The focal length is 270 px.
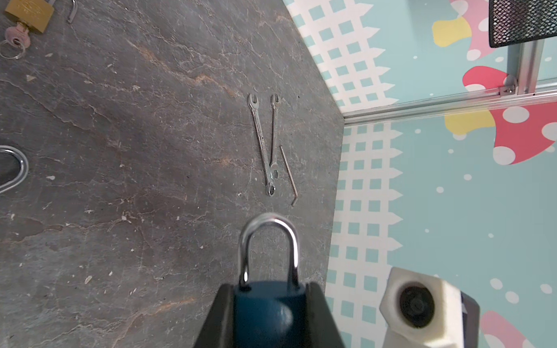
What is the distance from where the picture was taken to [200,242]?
1.147 feet

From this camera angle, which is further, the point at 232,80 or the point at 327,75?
the point at 327,75

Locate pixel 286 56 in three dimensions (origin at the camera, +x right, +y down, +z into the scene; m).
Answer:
(0.017, -0.235, 0.557)

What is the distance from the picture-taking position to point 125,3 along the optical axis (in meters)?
0.26

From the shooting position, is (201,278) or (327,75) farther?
(327,75)

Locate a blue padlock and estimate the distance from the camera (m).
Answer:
(268,326), 0.090 m

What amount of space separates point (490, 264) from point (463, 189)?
0.16 metres

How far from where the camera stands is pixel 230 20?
1.330ft

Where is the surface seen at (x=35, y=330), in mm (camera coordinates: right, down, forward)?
(-186, 111, 209)

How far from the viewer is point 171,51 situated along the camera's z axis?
12.27 inches

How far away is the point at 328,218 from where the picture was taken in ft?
2.33

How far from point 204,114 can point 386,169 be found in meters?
0.58

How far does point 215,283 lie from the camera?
14.59 inches

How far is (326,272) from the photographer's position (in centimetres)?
68.3

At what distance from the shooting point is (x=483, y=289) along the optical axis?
576 millimetres

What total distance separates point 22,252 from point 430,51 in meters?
0.78

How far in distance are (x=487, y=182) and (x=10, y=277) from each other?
2.655 ft

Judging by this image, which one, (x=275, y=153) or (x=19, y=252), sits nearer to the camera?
(x=19, y=252)
